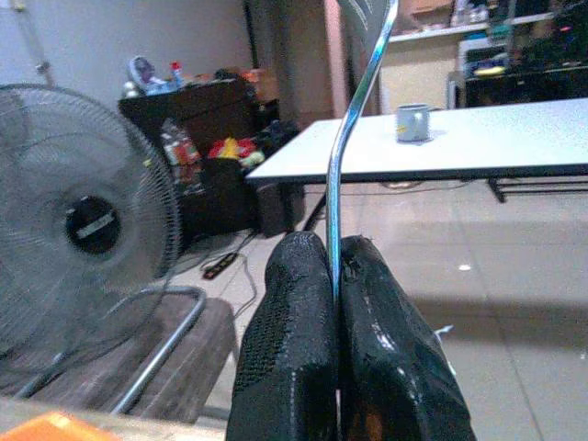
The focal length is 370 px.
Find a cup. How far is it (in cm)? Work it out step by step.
Pixel: (411, 117)
Endpoints: (412, 104), (412, 141)
Span in the image = 141 - 104 = 37 px
Actual span ≈ 8.2 cm
Depth = focal length * actual span / span in the image = 370 * 8.2 / 37 = 82.0 cm
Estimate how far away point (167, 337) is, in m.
0.72
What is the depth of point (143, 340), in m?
0.73
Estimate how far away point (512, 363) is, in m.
1.01
